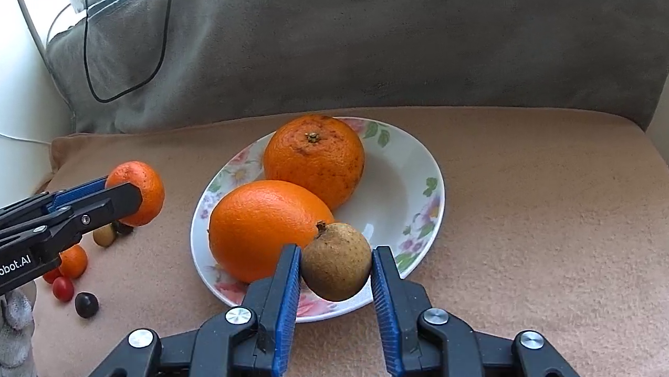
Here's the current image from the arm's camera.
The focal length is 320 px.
**Question:** Can I get the width of the brown fruit seen at (x=337, y=268) in mm? Number only.
**Answer:** 25

**Question:** For the plate seen at (x=409, y=183) and the brown fruit seen at (x=337, y=268), whose distance to the camera is larger?
**Answer:** plate

**Question:** What's the depth to the peach cloth seen at (x=540, y=261) in mm? Number only.
**Answer:** 172

